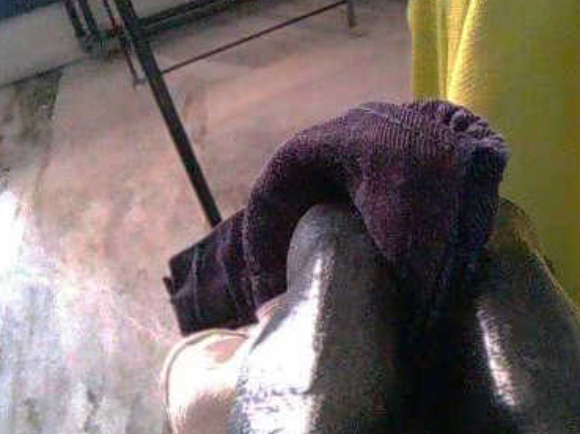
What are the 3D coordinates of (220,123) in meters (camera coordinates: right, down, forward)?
(-0.121, -0.169, 1.169)

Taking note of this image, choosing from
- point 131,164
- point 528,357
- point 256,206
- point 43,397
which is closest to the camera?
point 528,357

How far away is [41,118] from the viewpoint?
4.031 ft

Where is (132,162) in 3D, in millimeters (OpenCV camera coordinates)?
(-266, -94, 1133)

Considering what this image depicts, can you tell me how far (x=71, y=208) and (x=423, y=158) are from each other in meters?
1.084

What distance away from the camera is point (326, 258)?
0.067 m

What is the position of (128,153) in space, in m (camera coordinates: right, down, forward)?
(-0.277, -0.111, 1.148)

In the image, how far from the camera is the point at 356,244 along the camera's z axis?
2.68 inches

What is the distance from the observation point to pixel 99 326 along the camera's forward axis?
945mm

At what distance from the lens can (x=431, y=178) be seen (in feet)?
0.203

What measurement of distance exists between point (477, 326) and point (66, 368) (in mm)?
931

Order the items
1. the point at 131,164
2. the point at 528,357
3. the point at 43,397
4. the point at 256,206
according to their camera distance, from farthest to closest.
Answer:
the point at 131,164 > the point at 43,397 > the point at 256,206 > the point at 528,357

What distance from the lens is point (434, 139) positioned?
2.45 inches

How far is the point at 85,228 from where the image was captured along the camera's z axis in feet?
3.462

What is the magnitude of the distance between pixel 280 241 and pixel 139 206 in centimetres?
100.0

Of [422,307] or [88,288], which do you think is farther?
[88,288]

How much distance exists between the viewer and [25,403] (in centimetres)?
89.3

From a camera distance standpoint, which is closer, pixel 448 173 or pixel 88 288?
pixel 448 173

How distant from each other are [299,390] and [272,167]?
0.039 meters

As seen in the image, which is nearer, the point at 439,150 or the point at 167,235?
the point at 439,150

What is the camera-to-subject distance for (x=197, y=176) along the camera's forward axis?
0.769 m

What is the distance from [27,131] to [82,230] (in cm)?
27.9
